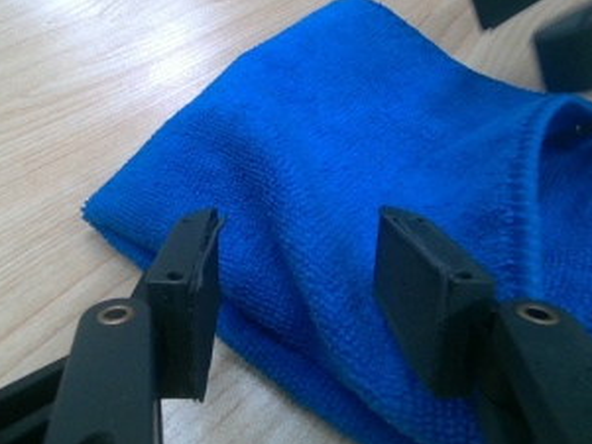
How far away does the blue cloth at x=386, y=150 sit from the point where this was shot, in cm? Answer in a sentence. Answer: Its depth is about 15.6 centimetres.
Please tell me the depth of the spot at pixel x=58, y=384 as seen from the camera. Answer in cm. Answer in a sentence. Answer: It's 6.4 centimetres away.
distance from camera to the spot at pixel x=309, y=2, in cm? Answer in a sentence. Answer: It's 24.4 centimetres away.
